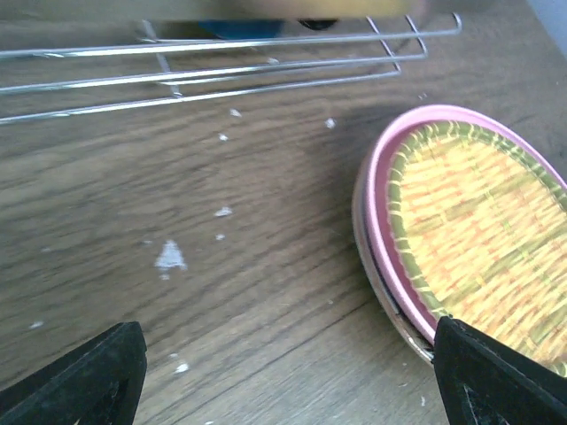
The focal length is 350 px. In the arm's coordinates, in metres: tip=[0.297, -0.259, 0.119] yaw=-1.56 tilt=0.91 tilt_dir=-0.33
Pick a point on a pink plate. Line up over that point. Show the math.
Pink plate: pixel (383, 247)
Where the gripper would land: (211, 352)
Gap right in the picture ≈ 0.080 m
Gap up in the picture ≈ 0.053 m
Picture right, in the arm's axes = (cos(yaw), sin(yaw)) = (cos(-1.56), sin(-1.56)) = (0.011, -1.000)
Picture up, in the arm's axes = (-sin(yaw), cos(yaw)) = (1.000, 0.011)
Move = gap right × picture right + gap up × picture up = 0.080 × (0.011, -1.000) + 0.053 × (1.000, 0.011) = (0.054, -0.079) m
Target = tip + move = (0.297, -0.259) + (0.054, -0.079) = (0.351, -0.338) m
Length of the move = √(0.054² + (-0.079)²) = 0.096 m
Already lined up (within 0.02 m)? 0.096 ≥ 0.02, so no
